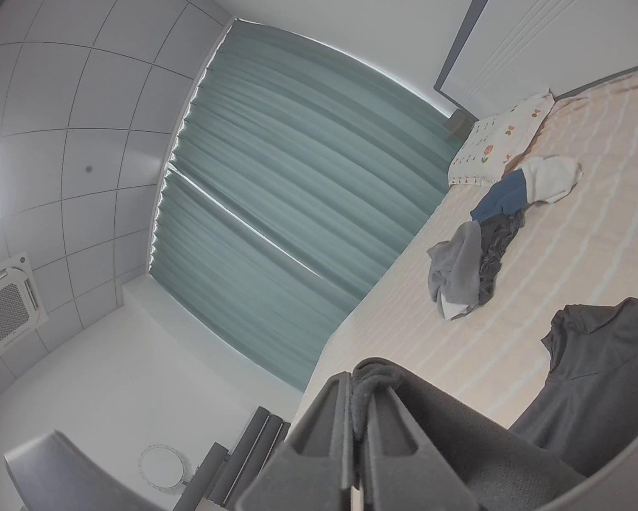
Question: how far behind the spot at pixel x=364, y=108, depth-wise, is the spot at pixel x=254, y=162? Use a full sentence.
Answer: The distance from the camera to the spot at pixel x=254, y=162 exceeds that to the spot at pixel x=364, y=108 by 39 centimetres.

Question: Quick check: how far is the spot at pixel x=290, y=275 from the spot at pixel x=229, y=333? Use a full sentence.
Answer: A string stretched from the spot at pixel x=290, y=275 to the spot at pixel x=229, y=333 would measure 132 centimetres.

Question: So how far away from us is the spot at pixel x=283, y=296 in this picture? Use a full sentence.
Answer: Judging by eye, the spot at pixel x=283, y=296 is 217 centimetres from the camera.

